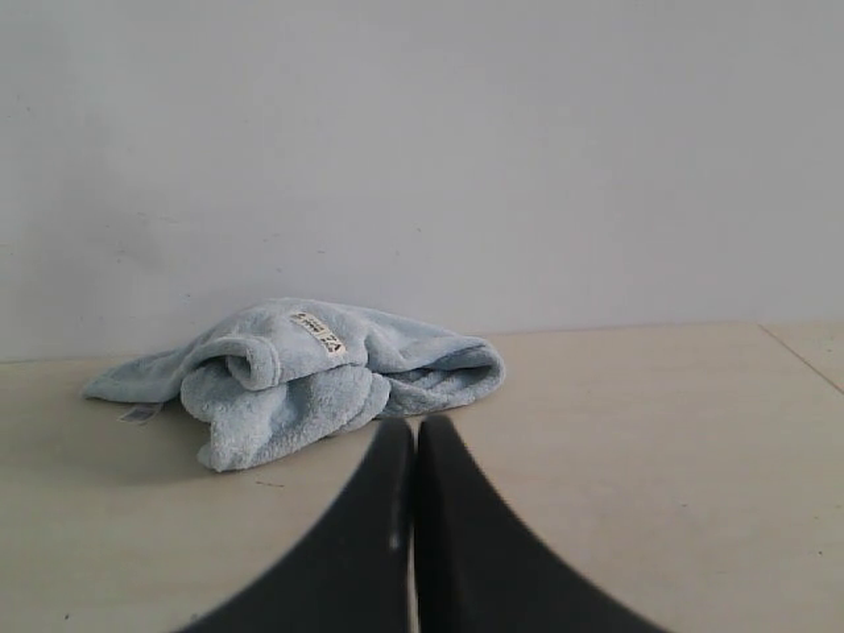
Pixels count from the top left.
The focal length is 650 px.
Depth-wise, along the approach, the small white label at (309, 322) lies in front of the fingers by 37.8 cm.
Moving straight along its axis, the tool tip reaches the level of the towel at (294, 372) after 32.6 cm.
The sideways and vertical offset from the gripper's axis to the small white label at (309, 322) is 8.4 cm left and 13.5 cm down.
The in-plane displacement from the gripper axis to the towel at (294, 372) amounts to 8.8 cm left and 15.3 cm down.
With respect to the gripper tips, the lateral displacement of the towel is 8.8 cm left.
